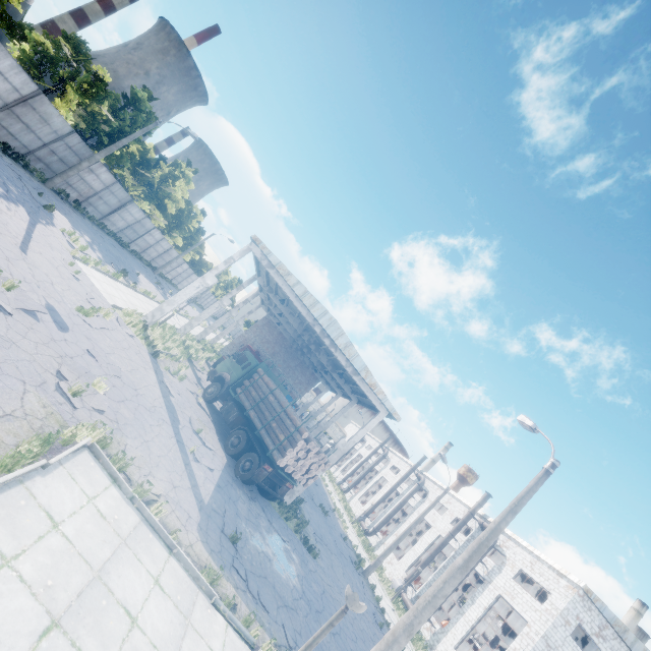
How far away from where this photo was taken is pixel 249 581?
363 inches

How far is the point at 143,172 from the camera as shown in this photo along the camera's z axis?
95.5 ft

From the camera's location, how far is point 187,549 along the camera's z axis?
781 cm

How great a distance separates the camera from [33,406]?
6.65 meters

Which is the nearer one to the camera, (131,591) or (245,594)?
(131,591)

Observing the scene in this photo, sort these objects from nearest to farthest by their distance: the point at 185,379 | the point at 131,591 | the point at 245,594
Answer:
the point at 131,591, the point at 245,594, the point at 185,379

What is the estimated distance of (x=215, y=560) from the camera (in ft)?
27.9

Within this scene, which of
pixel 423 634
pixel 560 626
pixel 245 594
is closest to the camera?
pixel 245 594

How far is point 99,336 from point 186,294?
7.23m

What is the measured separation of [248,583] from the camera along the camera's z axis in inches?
358

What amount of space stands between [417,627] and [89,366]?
1156 cm

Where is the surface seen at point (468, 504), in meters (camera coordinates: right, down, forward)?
(15.05, 18.80, 34.28)

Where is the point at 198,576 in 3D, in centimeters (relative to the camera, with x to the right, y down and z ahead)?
(-283, 561, 728)

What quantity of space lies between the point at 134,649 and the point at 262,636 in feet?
14.2

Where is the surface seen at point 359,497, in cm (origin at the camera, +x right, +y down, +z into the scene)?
(529, 2677, 5053)

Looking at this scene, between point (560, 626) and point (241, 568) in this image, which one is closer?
point (241, 568)

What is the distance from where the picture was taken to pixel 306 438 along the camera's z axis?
14688mm

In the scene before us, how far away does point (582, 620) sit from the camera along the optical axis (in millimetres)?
21688

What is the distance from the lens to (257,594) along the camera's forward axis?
9.16m

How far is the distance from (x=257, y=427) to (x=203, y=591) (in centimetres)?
837

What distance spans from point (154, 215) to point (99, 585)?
45.0 meters

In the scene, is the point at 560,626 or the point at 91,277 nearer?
the point at 91,277

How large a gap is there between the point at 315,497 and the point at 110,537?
85.3 ft
